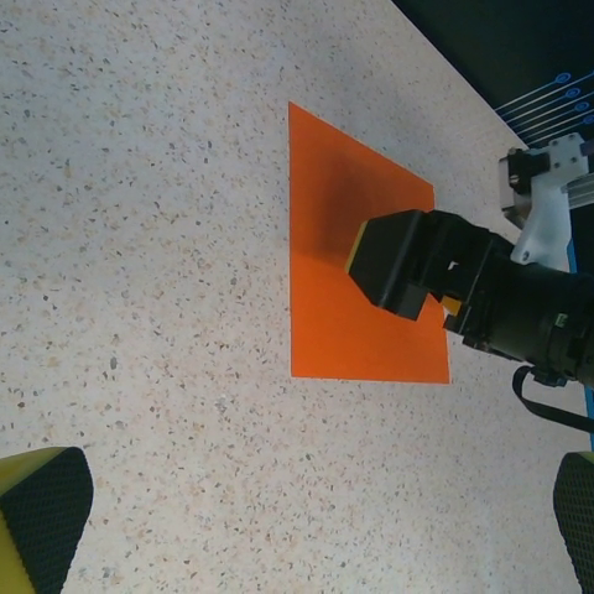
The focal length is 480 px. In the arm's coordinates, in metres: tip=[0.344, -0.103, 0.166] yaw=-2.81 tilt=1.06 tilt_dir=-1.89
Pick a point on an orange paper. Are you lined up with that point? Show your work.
Orange paper: pixel (345, 185)
Where the gripper would land if it went straight down: (43, 454)
Gap right in the picture ≈ 0.187 m
Gap up in the picture ≈ 0.201 m
Picture right, in the arm's axes = (cos(yaw), sin(yaw)) = (cos(-2.81), sin(-2.81)) = (-0.946, -0.326)
Picture up, in the arm's axes = (-sin(yaw), cos(yaw)) = (0.326, -0.946)
Move = gap right × picture right + gap up × picture up = 0.187 × (-0.946, -0.326) + 0.201 × (0.326, -0.946) = (-0.111, -0.251) m
Goal = tip + move = (0.344, -0.103) + (-0.111, -0.251) = (0.233, -0.354) m
Distance to move = √((-0.111)² + (-0.251)²) = 0.274 m
Lined up (within 0.02 m)? 0.274 ≥ 0.02, so no
